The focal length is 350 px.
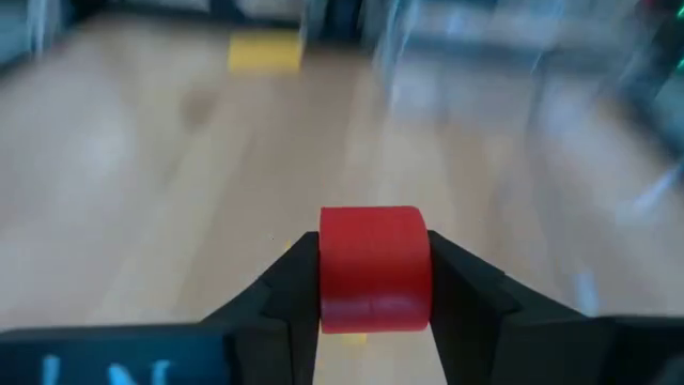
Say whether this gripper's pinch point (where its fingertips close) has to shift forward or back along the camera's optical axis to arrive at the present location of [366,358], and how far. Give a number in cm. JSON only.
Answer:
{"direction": "forward", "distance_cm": 9.3}

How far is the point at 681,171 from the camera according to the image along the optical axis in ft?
1.113

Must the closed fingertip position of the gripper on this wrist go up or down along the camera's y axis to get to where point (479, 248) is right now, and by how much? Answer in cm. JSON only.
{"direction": "down", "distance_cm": 2.7}

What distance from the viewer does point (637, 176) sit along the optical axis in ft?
1.087

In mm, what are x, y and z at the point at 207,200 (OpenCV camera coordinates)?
(-105, 9, 273)

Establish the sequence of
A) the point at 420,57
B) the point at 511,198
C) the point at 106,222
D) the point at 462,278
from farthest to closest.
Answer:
the point at 420,57 > the point at 511,198 > the point at 106,222 > the point at 462,278

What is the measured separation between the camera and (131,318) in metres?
0.207

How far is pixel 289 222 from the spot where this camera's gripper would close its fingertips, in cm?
16.3

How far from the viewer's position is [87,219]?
0.828 feet

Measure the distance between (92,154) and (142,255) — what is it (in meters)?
0.125

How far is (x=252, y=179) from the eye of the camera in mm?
293

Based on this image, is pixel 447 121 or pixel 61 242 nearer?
pixel 61 242

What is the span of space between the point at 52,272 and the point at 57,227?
3.9 centimetres

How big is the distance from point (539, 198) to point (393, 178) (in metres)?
0.129

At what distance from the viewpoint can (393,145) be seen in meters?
0.338

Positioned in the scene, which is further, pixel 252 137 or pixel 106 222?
pixel 252 137

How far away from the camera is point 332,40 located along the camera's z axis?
0.461 metres

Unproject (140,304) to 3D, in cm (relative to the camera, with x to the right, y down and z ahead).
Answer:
(-12.4, 7.1, 21.3)

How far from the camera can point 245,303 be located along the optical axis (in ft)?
0.206

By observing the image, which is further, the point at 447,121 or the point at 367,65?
the point at 367,65

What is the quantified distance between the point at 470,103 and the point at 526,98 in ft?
0.245

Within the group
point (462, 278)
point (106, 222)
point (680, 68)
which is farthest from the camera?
point (680, 68)

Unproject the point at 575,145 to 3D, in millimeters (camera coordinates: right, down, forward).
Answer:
(246, -45, 358)

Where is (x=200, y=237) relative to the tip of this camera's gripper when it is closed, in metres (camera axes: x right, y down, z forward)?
(-0.112, 0.017, 0.140)

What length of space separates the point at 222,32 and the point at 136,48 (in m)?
0.111

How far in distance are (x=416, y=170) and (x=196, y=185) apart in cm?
19.1

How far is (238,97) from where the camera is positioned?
37.2 cm
